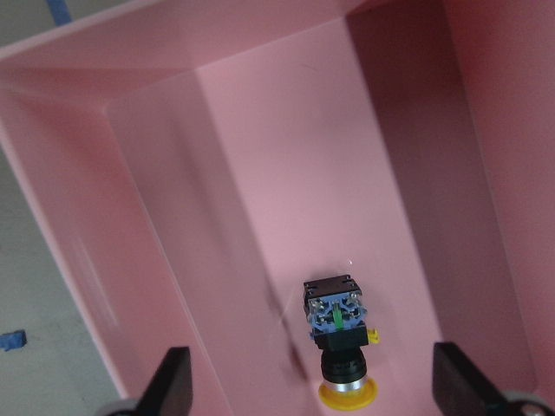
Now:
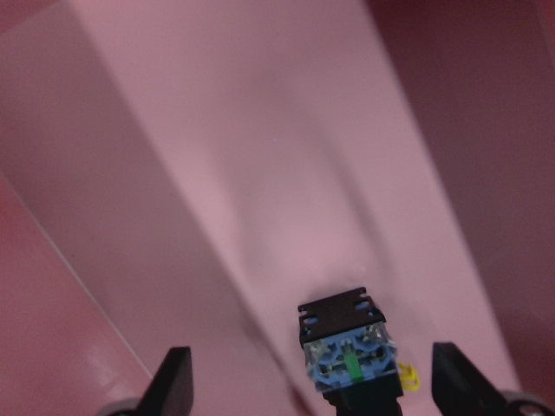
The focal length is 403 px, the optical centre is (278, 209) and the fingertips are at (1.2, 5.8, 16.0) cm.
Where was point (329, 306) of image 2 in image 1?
[326, 281]
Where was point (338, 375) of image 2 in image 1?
[327, 324]
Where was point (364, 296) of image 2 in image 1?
[349, 279]
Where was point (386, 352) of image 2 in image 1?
[360, 312]
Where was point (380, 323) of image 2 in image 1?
[358, 293]
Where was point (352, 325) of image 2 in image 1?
[341, 291]
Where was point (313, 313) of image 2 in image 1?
[314, 286]
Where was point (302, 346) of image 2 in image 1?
[306, 302]
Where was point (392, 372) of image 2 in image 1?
[362, 326]
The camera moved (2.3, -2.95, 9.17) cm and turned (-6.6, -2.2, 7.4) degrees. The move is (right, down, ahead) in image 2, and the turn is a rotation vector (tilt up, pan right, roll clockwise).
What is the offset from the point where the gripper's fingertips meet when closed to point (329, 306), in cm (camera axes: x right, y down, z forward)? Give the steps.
Match in image 1: (326, 281)
Lens distortion: small
With the camera's turn undone = (326, 281) rotated by (6.6, 2.2, -7.4) degrees = (347, 227)
Shift in y = 227 - 306 = -79 px
Pixels from centre = 227 - 209 = 18 px
Depth = (focal length * move down - pixels from centre * move ahead) / shift = (403 * (-2.95) - 18 * 9.17) / (-79) = (-1188.85 - 165.06) / (-79) = -1353.91 / (-79) = 17.1 cm
Right of the camera = (x - centre x) * depth / focal length = (329 - 278) * 17.1 / 403 = 2.2 cm
Down from the camera = (y - centre y) * depth / focal length = (306 - 209) * 17.1 / 403 = 4.1 cm
Offset = (right, down, depth) - fingertips = (2.2, 4.1, 17.1) - (1.2, 5.8, 16.0) = (1.0, -1.7, 1.1) cm
Would the fingertips close on that exact spot? maybe
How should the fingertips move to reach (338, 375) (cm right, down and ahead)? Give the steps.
Match in image 1: (327, 324)
Lens distortion: small
With the camera's turn undone = (327, 324) rotated by (6.6, 2.2, -7.4) degrees = (353, 268)
Shift in y = 268 - 375 = -107 px
Pixels from centre = 268 - 209 = 59 px
Depth = (focal length * move down - pixels from centre * move ahead) / shift = (403 * (-2.95) - 59 * 9.17) / (-107) = (-1188.85 - 541.03) / (-107) = -1729.88 / (-107) = 16.2 cm
Right of the camera = (x - centre x) * depth / focal length = (338 - 278) * 16.2 / 403 = 2.4 cm
Down from the camera = (y - centre y) * depth / focal length = (375 - 209) * 16.2 / 403 = 6.7 cm
Offset = (right, down, depth) - fingertips = (2.4, 6.7, 16.2) - (1.2, 5.8, 16.0) = (1.2, 0.9, 0.2) cm
Would the fingertips close on that exact spot? yes
